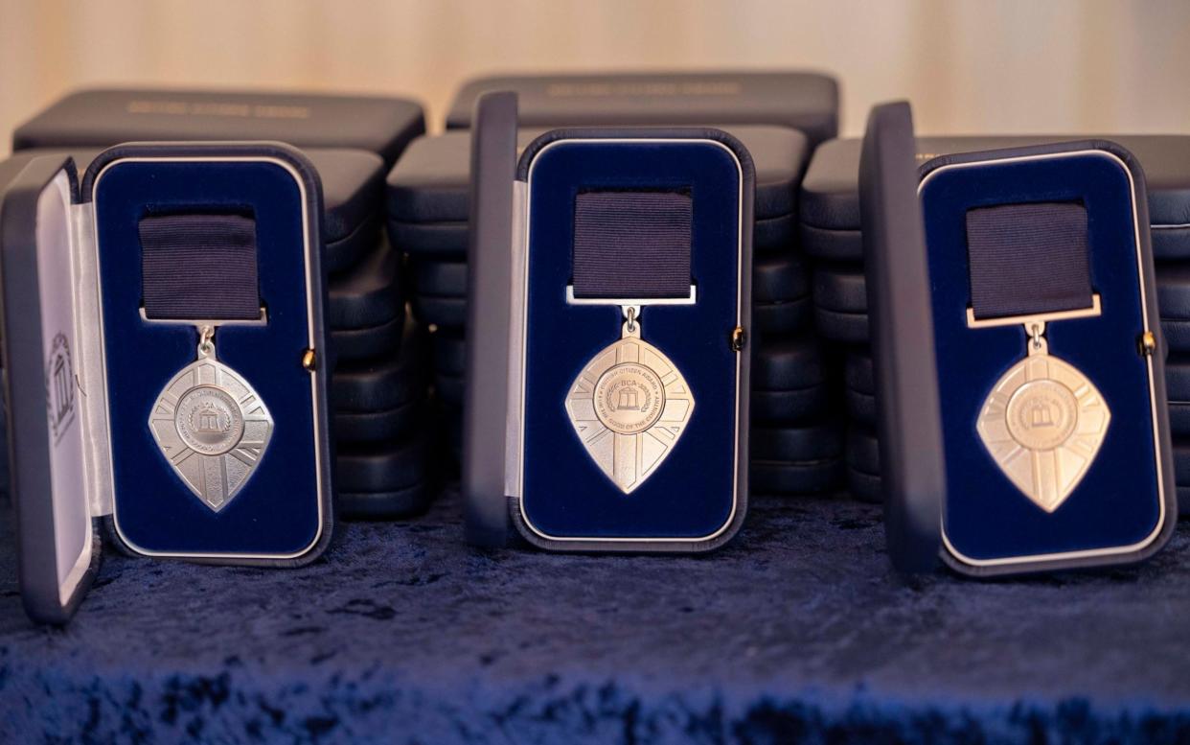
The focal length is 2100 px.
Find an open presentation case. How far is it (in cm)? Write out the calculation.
Location: (1017, 354)
Edge pixels: (981, 153), (1048, 568)
Span in pixels = sqrt((1048 - 981)^2 + (568 - 153)^2) = 420 px
Actual span ≈ 12.6 cm
Depth = focal length * actual span / span in pixels = 2100 * 12.6 / 420 = 63.0 cm
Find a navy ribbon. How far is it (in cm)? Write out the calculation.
Location: (1028, 258)
Edge pixels: (970, 266), (1089, 252)
Span in pixels = sqrt((1089 - 970)^2 + (266 - 252)^2) = 120 px
Actual span ≈ 3.6 cm
Depth = focal length * actual span / span in pixels = 2100 * 3.6 / 120 = 63.0 cm
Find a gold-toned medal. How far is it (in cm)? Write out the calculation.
Location: (1043, 419)
Edge pixels: (1041, 316), (1046, 509)
Span in pixels = sqrt((1046 - 1041)^2 + (509 - 316)^2) = 193 px
Actual span ≈ 5.8 cm
Depth = focal length * actual span / span in pixels = 2100 * 5.8 / 193 = 63.1 cm
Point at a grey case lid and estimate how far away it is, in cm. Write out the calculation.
Location: (903, 341)
Edge pixels: (884, 106), (920, 570)
Span in pixels = sqrt((920 - 884)^2 + (570 - 106)^2) = 465 px
Actual span ≈ 13.4 cm
Depth = focal length * actual span / span in pixels = 2100 * 13.4 / 465 = 60.5 cm
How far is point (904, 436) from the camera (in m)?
0.60
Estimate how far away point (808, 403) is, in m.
0.69
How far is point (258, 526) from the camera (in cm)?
65.3
